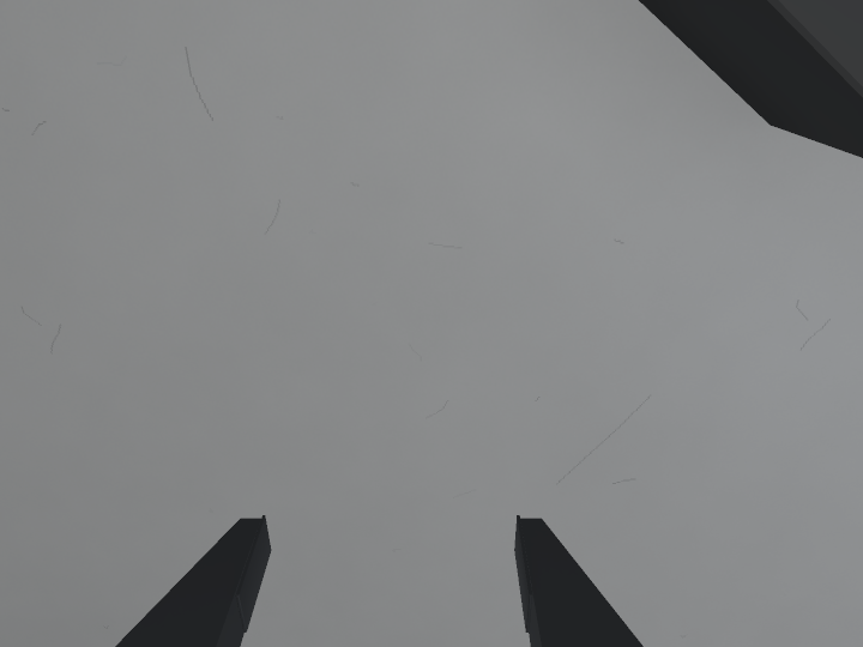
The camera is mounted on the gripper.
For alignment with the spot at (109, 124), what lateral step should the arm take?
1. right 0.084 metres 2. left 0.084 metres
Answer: 2. left 0.084 metres
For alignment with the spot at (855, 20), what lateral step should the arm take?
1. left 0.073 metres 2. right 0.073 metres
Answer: 2. right 0.073 metres
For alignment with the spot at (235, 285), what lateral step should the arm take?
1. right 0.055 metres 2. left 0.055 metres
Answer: 2. left 0.055 metres
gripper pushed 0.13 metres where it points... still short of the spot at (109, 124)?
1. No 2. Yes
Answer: 1. No
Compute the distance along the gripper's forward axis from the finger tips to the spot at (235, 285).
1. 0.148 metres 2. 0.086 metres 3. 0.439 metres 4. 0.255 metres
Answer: 2. 0.086 metres
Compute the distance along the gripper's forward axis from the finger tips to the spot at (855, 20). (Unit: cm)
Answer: 1.1 centimetres
